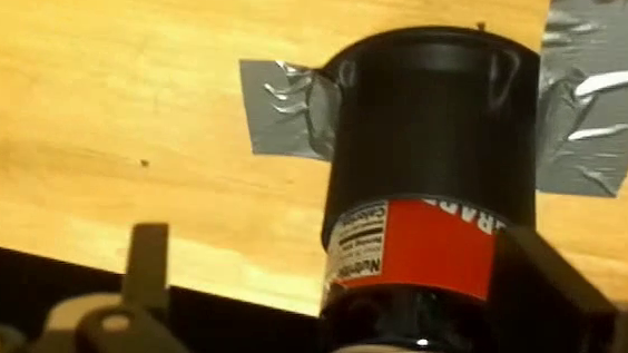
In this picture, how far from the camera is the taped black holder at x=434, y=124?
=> 31.3 cm
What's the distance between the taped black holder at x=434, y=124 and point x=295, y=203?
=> 14.3 cm
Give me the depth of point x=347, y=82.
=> 33.9 cm
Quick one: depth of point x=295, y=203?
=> 44.0 cm
